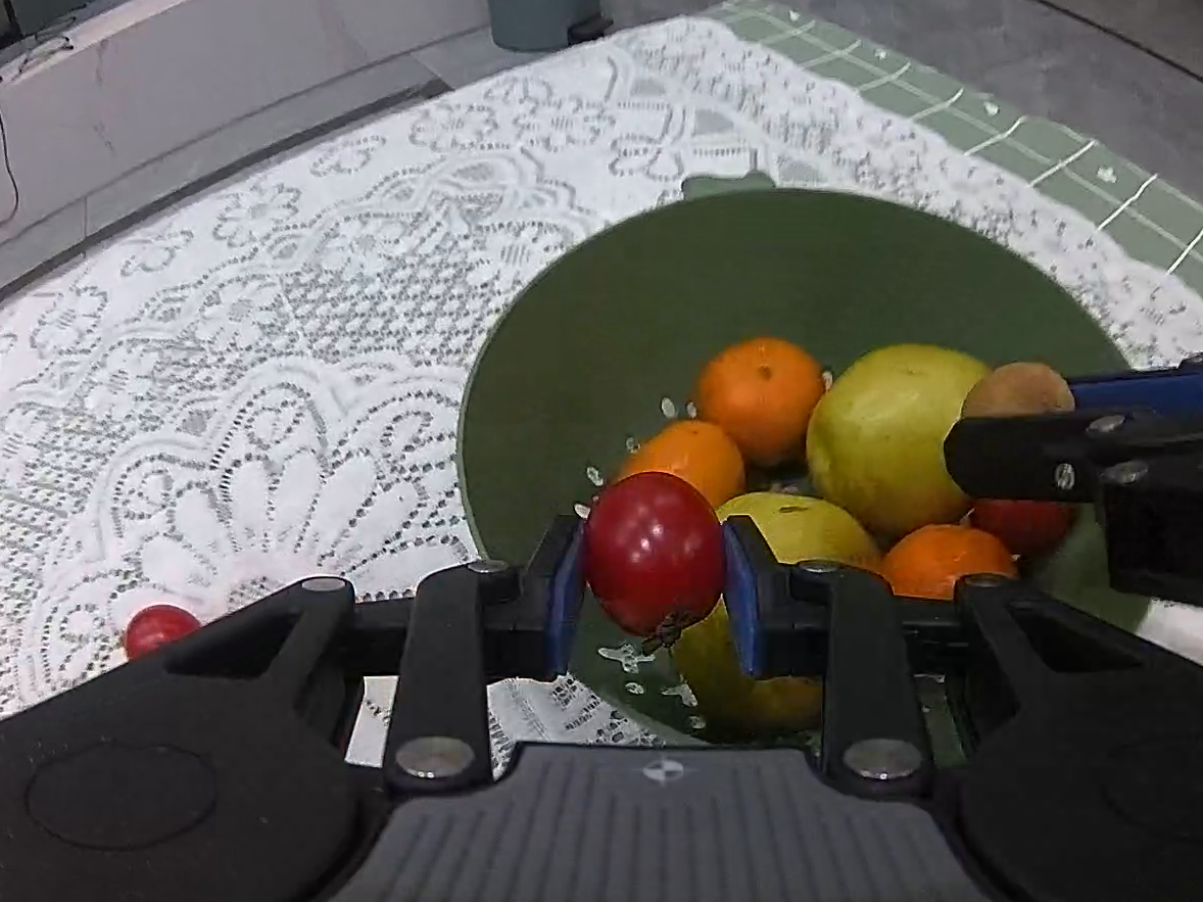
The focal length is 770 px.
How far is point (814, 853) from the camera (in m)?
0.049
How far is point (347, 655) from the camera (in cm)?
8.8
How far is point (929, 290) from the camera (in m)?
0.262
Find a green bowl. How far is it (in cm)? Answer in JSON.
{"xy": [597, 351], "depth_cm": 25.7}
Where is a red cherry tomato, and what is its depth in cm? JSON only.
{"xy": [655, 550], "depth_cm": 13.3}
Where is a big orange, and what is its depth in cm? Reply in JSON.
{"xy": [762, 388], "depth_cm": 25.8}
